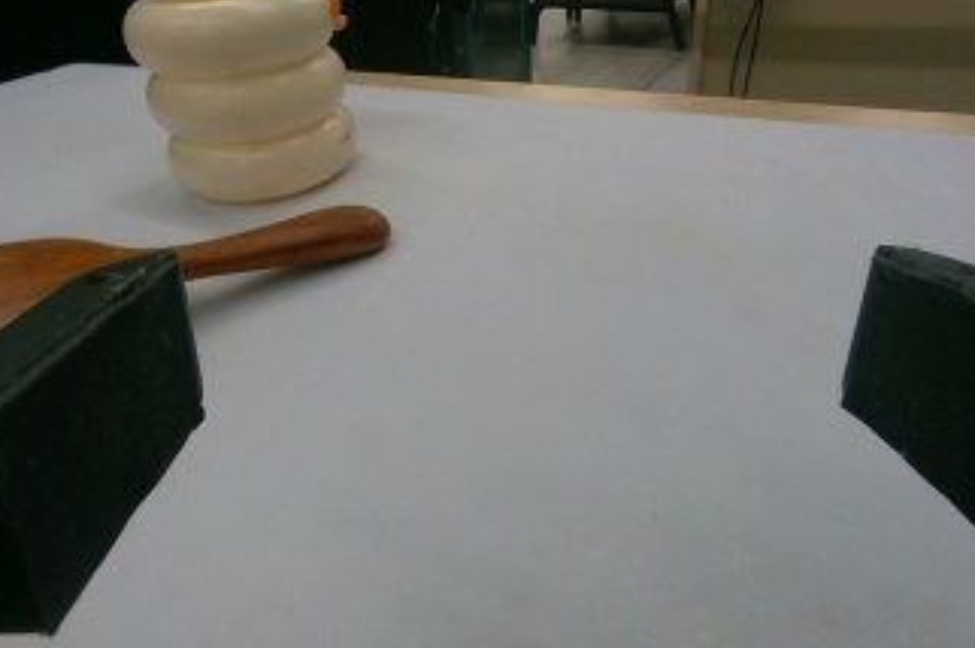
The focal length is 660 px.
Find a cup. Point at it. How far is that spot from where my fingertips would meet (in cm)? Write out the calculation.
Where the fingertips would meet: pixel (526, 322), depth ≈ 11.2 cm
Cup: pixel (243, 89), depth ≈ 31.4 cm
Forward = object depth - fingertip depth = 31.4 - 11.2 = 20.2 cm
Right of the fingertips ≈ -11.9 cm
Down from the fingertips ≈ -9.9 cm
Total distance = √(forward² + right² + down²) = √(20.2² + (-11.9)² + (-9.9)²) = 25.4 cm
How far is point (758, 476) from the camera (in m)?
0.17
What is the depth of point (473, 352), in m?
0.23
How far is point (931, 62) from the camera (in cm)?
123.0
